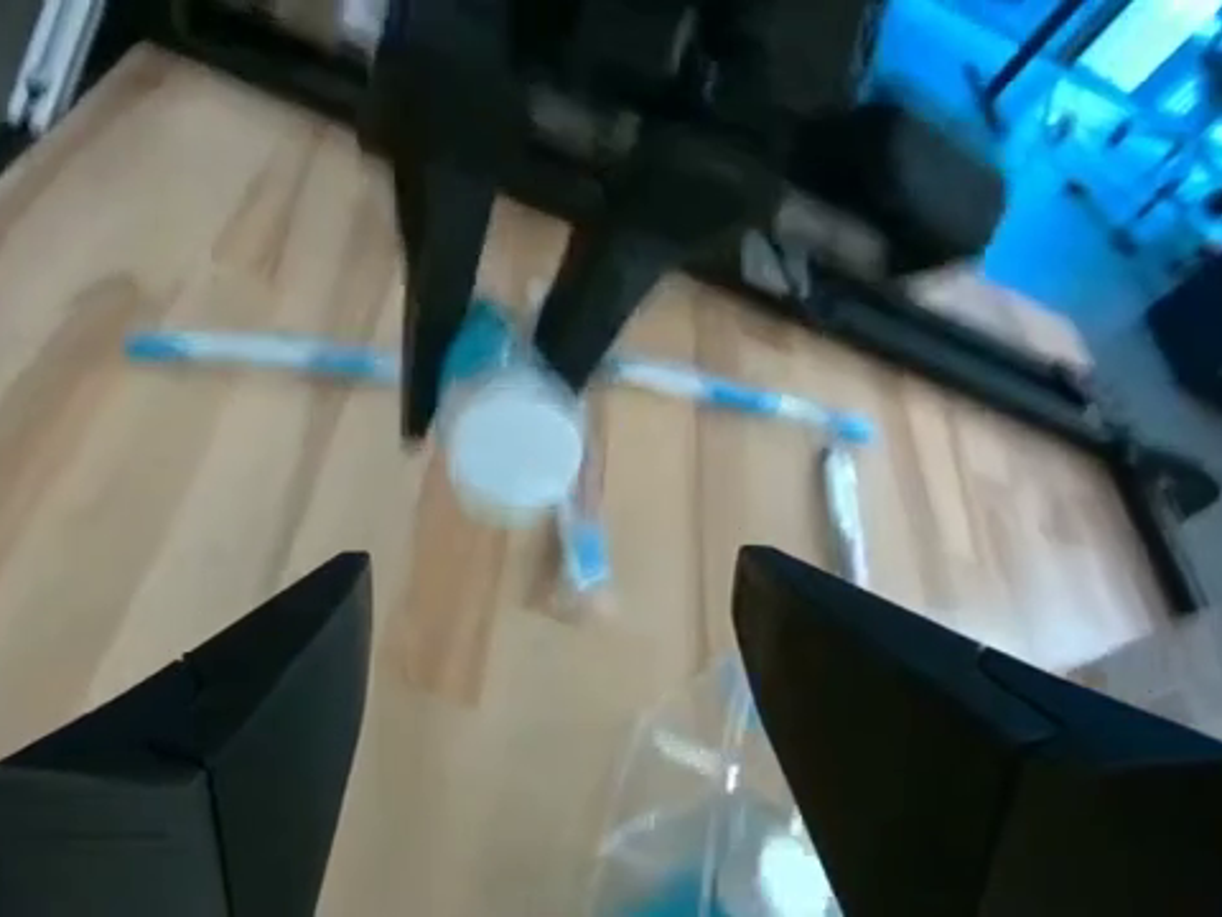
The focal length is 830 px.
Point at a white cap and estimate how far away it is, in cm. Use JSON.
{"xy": [515, 441], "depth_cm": 13.2}
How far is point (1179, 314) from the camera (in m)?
2.997
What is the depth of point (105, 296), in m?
0.365
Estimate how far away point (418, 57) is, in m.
0.155
